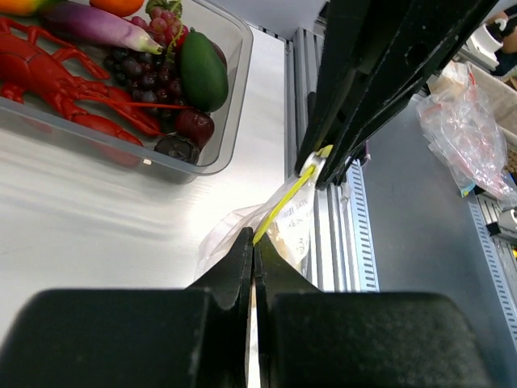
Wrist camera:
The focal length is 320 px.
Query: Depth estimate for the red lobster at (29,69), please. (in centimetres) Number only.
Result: 34.3
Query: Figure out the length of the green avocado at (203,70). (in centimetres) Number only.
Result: 10.0
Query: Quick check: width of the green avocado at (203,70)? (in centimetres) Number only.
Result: 5.6
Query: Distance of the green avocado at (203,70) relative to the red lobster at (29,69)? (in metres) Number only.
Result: 0.191
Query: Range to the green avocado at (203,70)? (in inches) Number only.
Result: 15.5
